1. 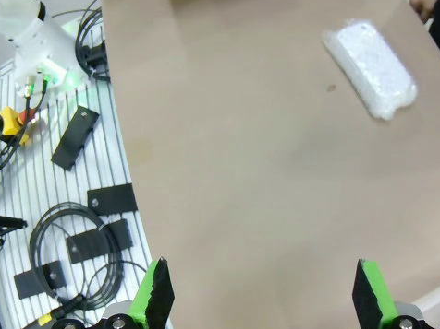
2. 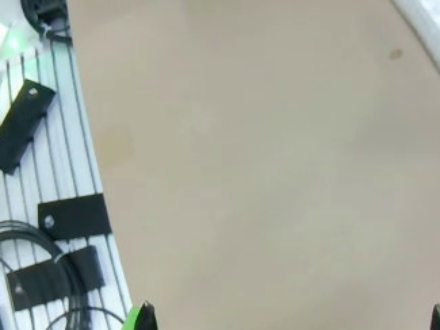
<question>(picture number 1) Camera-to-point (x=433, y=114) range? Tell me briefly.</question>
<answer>About 47.5 cm.</answer>
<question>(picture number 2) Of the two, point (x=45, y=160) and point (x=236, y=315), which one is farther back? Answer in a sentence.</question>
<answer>Point (x=45, y=160) lies farther out.</answer>
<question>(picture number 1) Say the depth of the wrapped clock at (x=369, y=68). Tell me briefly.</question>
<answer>46.0 cm or so.</answer>
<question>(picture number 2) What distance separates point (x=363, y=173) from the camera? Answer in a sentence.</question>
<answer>It's roughly 48.5 cm from the lens.</answer>
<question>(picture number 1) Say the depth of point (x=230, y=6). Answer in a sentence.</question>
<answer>Point (x=230, y=6) sits about 59.2 cm away.</answer>
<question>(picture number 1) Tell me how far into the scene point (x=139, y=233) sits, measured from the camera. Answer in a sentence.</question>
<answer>I'd estimate 65.3 cm.</answer>
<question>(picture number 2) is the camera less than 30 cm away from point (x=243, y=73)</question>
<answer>No</answer>
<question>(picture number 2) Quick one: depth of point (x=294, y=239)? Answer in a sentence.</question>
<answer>It's about 48.1 cm away.</answer>
